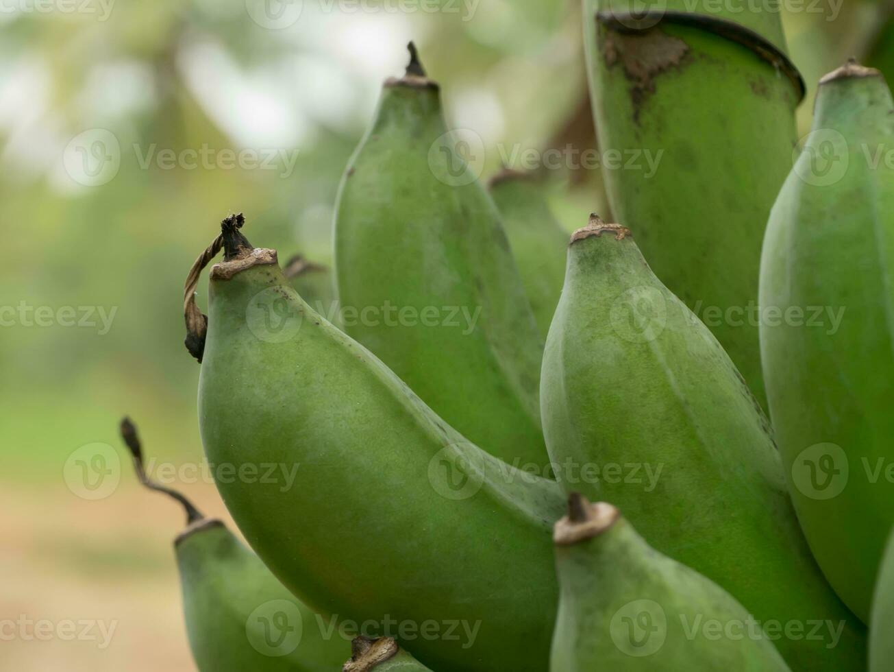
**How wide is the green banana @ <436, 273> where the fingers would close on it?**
1.5 inches

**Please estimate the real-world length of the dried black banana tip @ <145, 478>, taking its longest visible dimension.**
1.0 inches

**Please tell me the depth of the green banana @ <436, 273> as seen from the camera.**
12.3 inches

